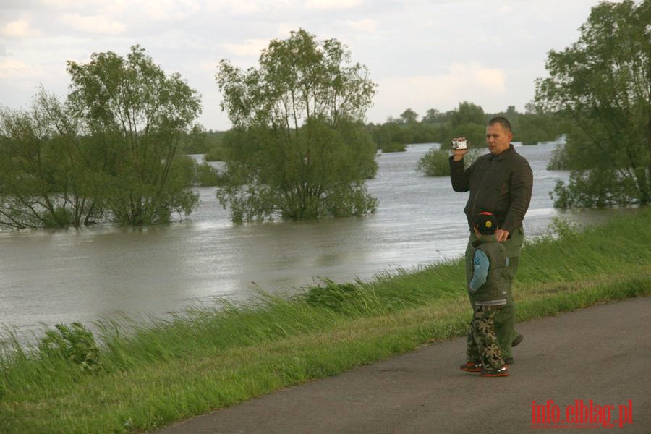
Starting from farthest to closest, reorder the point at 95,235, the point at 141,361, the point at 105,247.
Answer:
the point at 95,235
the point at 105,247
the point at 141,361

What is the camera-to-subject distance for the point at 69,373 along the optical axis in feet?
26.4

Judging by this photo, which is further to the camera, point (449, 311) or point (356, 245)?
point (356, 245)

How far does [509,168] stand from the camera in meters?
6.47

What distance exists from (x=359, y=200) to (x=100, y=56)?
13041 millimetres

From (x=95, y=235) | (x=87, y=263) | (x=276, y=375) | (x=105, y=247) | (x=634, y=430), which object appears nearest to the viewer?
(x=634, y=430)

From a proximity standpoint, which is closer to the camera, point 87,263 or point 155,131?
point 87,263

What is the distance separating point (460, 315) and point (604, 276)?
11.0 ft

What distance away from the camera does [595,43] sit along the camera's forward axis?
112ft

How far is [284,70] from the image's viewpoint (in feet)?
126

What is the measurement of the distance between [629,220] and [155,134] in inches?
1071

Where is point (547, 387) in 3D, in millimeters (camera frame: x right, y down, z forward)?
(1453, 1117, 5867)

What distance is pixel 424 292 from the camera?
38.3 ft

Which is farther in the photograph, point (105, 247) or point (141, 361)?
point (105, 247)

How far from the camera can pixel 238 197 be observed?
132ft

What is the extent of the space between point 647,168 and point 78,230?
986 inches

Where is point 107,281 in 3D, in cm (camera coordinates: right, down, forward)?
(-530, 157, 2177)

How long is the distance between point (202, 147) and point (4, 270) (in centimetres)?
1694

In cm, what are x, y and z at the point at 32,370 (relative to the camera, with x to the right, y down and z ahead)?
(-267, 140, 816)

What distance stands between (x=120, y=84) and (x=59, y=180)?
569 cm

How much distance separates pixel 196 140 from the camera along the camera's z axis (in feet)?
135

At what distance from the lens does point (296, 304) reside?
1131 centimetres

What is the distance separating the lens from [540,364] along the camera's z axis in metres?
6.59
